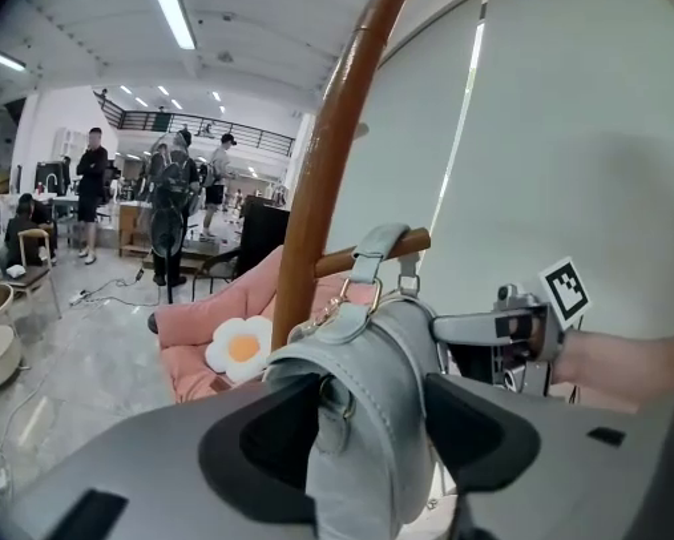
Say which is nearer to the lens: the spot at (x=293, y=248) or the spot at (x=267, y=277). Reply in plain English.
The spot at (x=293, y=248) is in front.

Depth estimate for the spot at (x=246, y=302), please. Reply in plain English.
The camera is 0.963 m from the spot at (x=246, y=302).

hey which is further back, the spot at (x=286, y=127) or the wooden coat rack near (x=329, y=168)
Reply in plain English.
The spot at (x=286, y=127) is farther.

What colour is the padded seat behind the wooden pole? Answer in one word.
Pink

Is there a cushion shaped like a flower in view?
Yes, there is a flower-shaped cushion on the seat.

Can you tell how far the spot at (x=434, y=258) is from the camera? Reply in plain English.
0.625 m or so.

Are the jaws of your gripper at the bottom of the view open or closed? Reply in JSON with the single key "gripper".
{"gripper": "open"}

